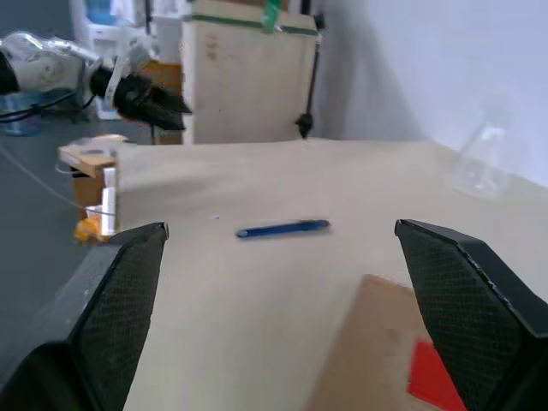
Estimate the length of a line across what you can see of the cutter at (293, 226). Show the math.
Real size ~ 12.2 cm
Edge pixels: (235, 233), (329, 223)
Apparent size = sqrt((329 - 235)**2 + (233 - 223)**2) = 95 px
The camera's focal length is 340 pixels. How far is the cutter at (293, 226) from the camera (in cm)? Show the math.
Distance from the camera = focal length * real size / apparent size = 340 * 12.2 / 95 = 43.7 cm
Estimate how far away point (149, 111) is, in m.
0.46
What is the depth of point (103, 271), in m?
0.07
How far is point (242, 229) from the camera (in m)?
0.40
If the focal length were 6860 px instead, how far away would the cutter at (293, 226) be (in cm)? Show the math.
Distance from the camera = focal length * real size / apparent size = 6860 * 12.2 / 95 = 881.0 cm
